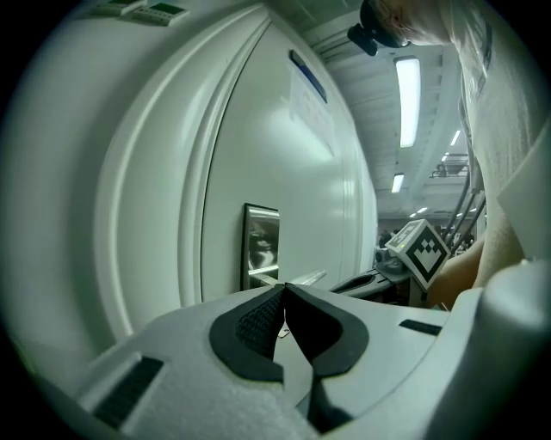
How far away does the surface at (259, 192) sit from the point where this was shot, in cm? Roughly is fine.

22 centimeters

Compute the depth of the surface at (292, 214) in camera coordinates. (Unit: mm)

290 millimeters

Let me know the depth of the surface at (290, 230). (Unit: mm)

286 millimeters

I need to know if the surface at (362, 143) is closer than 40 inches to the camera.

no

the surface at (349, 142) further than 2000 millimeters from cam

no

